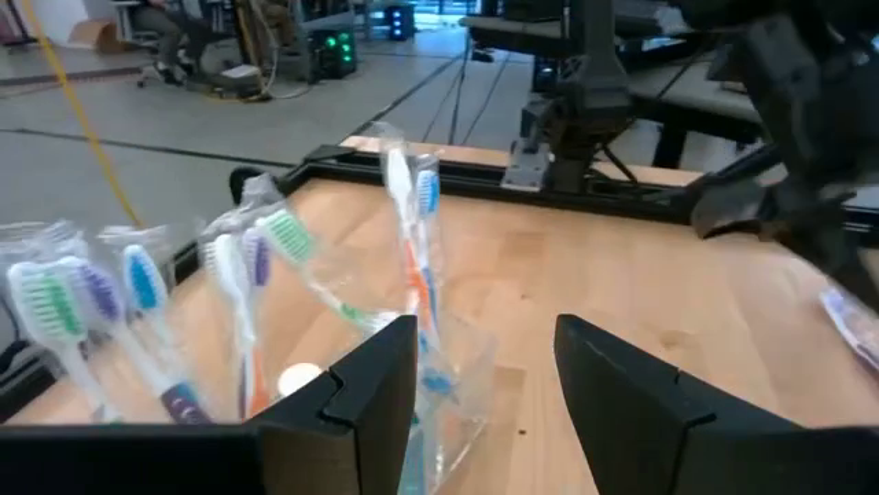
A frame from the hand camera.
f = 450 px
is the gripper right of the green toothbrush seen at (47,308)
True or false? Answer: True.
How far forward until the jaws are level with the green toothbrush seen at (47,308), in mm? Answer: 35 mm.
